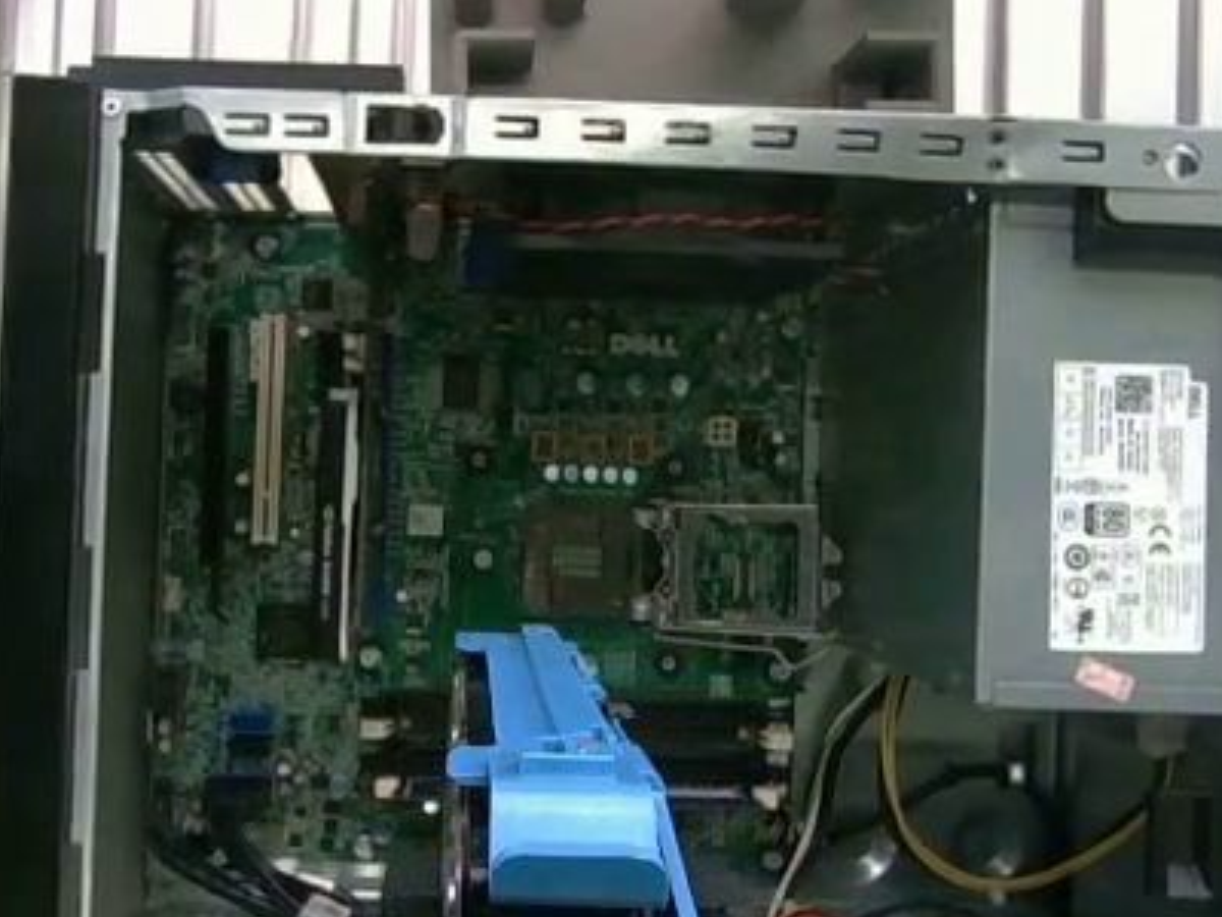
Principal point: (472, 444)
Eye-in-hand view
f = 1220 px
I need the 3D location of the white printed sticker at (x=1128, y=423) in the camera's coordinate frame (x right, y down, z forward). What is it in millimeters? (177, -6, 325)
